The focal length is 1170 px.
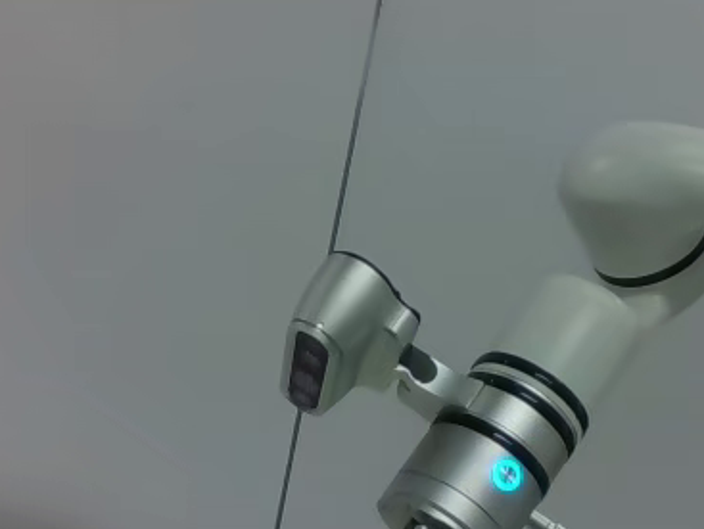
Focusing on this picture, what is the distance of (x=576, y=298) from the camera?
558 millimetres

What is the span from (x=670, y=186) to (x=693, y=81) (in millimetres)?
302

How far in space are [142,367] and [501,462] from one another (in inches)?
17.68

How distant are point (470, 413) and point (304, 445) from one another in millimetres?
370

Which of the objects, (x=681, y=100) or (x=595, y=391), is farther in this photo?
(x=681, y=100)

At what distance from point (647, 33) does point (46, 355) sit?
1.656ft

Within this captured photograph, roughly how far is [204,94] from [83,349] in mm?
218

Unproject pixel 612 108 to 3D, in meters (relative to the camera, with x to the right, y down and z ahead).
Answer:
(0.183, -0.110, 0.847)

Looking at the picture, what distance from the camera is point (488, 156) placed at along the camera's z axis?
859 mm

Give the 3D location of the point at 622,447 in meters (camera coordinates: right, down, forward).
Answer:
(0.193, 0.131, 0.838)

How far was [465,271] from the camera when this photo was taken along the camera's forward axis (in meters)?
0.86

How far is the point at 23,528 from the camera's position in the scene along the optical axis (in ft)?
2.96

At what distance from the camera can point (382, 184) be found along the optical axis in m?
0.87

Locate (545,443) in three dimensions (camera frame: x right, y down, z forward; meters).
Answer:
(0.086, 0.080, 0.518)

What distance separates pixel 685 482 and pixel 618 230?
12.51 inches

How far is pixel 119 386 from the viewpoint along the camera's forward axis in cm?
89.6

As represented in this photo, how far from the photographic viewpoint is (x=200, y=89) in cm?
89.1

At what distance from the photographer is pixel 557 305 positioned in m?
0.56

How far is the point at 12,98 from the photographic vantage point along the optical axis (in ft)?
2.99

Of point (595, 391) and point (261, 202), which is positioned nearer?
point (595, 391)
